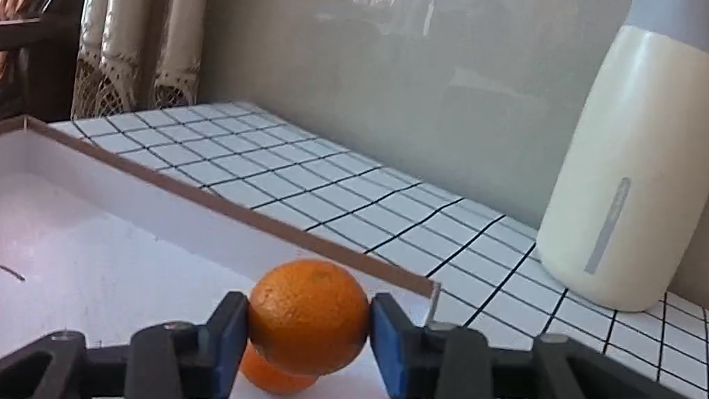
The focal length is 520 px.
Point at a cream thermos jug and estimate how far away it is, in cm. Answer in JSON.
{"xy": [640, 165], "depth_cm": 33.2}
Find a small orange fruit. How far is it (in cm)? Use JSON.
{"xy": [309, 309], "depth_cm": 13.1}
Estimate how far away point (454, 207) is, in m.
0.51
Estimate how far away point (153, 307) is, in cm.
27.3
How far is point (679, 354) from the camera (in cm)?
31.5
